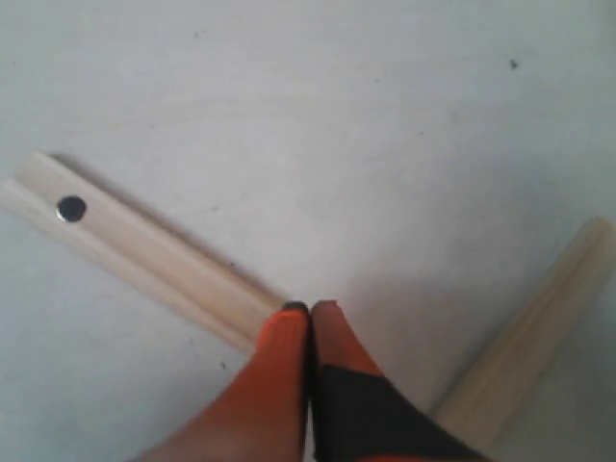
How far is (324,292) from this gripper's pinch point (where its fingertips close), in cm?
3.4

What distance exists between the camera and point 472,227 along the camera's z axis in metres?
0.175

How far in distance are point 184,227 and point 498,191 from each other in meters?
0.117

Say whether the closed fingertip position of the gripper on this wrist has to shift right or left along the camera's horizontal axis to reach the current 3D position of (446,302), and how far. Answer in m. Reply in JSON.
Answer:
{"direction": "right", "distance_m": 0.047}

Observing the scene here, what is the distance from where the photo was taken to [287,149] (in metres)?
0.160

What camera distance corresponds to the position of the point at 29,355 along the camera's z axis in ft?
0.413

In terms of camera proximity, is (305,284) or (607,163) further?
(607,163)

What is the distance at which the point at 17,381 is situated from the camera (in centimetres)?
12.4

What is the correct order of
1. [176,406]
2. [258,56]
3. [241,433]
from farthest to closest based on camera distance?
[258,56] → [176,406] → [241,433]

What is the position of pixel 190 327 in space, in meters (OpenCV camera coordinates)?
(-0.034, 0.034, 0.139)

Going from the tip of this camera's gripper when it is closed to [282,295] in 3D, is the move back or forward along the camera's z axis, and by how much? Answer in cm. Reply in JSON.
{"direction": "forward", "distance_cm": 2.9}

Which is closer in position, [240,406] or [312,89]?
[240,406]

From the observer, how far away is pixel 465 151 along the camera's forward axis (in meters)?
0.181

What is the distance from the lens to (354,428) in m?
0.066

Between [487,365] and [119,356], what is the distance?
0.117 metres

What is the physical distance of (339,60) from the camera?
0.568ft

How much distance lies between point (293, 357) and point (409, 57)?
13.3 centimetres

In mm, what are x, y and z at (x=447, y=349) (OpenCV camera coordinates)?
(48, 48, 162)

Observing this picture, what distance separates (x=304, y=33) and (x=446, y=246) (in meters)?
0.092

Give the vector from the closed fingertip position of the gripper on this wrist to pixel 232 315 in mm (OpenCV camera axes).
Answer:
(-24, 0, 23)

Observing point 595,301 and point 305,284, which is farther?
point 595,301

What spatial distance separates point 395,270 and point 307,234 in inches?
1.31

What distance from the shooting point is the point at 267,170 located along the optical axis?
156 mm

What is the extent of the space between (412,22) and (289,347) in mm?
143

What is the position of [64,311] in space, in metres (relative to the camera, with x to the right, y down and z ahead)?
(-0.066, 0.028, 0.130)

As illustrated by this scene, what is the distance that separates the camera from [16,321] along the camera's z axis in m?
0.127

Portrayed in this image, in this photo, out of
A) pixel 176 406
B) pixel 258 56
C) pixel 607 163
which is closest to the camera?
pixel 176 406
